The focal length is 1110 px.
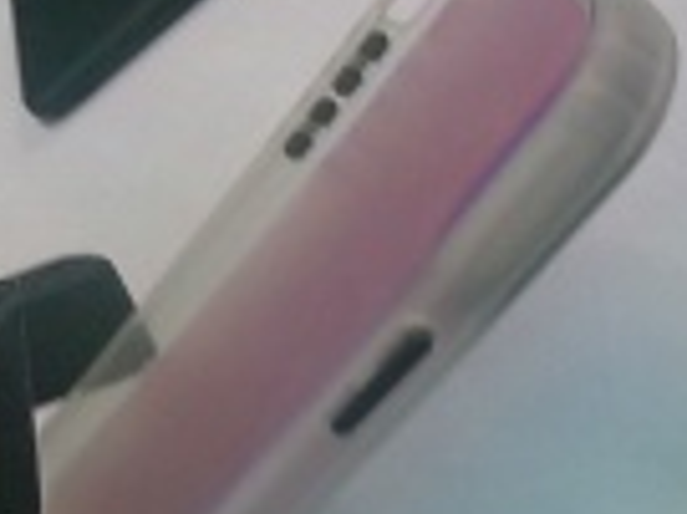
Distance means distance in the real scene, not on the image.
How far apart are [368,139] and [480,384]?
0.08m

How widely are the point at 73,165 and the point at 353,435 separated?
0.25 meters

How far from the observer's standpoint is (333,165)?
0.16 metres

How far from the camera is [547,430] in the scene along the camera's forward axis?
0.21 metres

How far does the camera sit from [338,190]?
16.1 centimetres

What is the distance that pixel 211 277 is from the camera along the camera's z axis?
179 mm

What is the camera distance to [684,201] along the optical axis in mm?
215

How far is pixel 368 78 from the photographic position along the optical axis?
0.16 m

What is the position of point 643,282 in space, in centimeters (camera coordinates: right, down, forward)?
(5.7, 0.5, 21.3)

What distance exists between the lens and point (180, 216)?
0.31 m

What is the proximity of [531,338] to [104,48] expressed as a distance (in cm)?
19.0

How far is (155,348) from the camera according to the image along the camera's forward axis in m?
0.18

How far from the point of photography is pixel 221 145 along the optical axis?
1.021 ft

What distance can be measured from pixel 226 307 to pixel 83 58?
0.678 ft

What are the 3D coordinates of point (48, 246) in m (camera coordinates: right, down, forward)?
(-0.092, -0.003, 0.345)

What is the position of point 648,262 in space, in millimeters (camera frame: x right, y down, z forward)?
(58, 1, 214)

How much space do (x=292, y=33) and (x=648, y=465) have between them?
0.17 m
